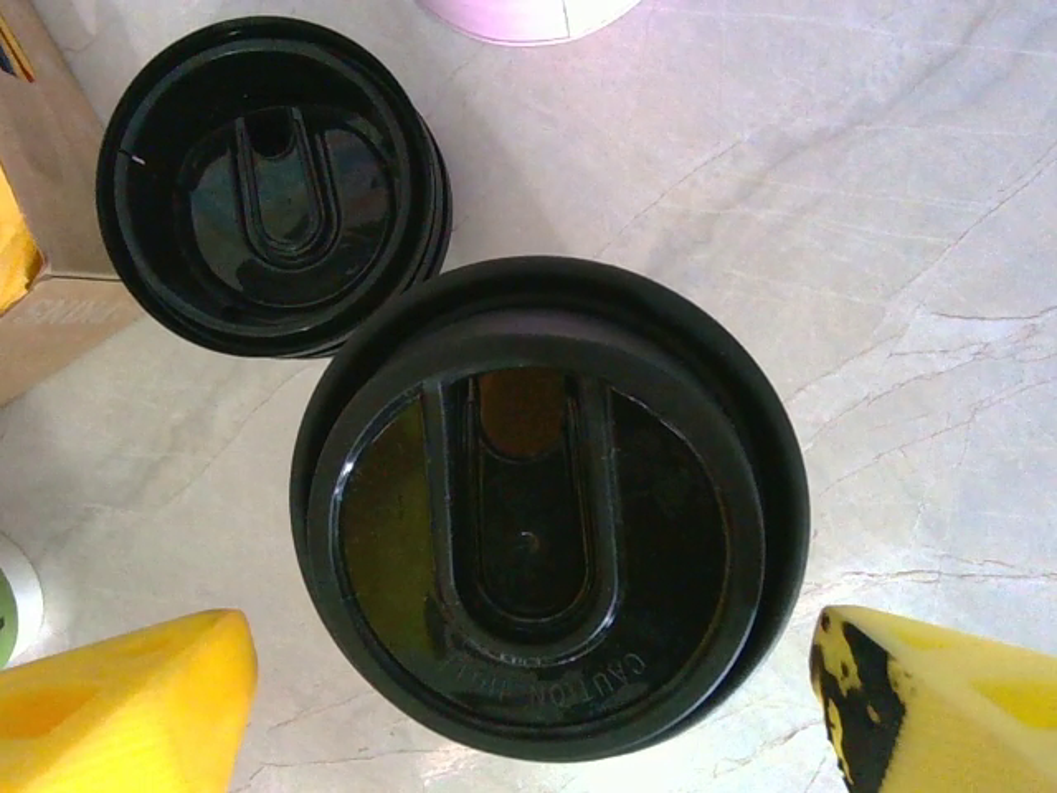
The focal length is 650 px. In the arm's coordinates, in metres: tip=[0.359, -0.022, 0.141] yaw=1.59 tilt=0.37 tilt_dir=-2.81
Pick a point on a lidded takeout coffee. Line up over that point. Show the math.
Lidded takeout coffee: pixel (545, 512)
Where the gripper would land: (537, 616)
Gap right in the image ~ 0.001 m
Gap up in the image ~ 0.017 m
Image right, in the arm's axes = (cos(yaw), sin(yaw)) = (cos(1.59), sin(1.59)) = (-0.019, 1.000)
Image up, in the arm's axes = (-sin(yaw), cos(yaw)) = (-1.000, -0.019)
Move = gap right * image right + gap up * image up = 0.001 * (-0.019, 1.000) + 0.017 * (-1.000, -0.019) = (-0.017, 0.001) m
New position = tip + move = (0.359, -0.022) + (-0.017, 0.001) = (0.342, -0.021) m
Length of the move = sqrt((-0.017)**2 + 0.001**2) = 0.017 m
Lined up before moving (within 0.02 m)? 0.017 < 0.02, so yes
